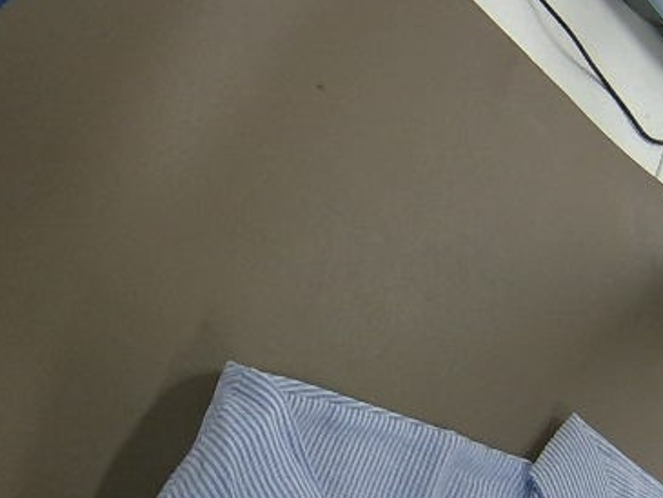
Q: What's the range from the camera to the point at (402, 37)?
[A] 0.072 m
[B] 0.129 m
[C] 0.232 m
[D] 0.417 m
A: [D] 0.417 m
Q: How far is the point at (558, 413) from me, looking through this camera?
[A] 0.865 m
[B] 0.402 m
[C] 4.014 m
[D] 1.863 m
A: [B] 0.402 m
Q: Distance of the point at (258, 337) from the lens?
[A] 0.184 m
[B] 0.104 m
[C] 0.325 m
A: [C] 0.325 m
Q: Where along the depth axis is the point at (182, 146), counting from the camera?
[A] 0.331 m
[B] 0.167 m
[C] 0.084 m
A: [A] 0.331 m
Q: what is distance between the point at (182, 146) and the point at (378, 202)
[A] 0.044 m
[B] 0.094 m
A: [B] 0.094 m
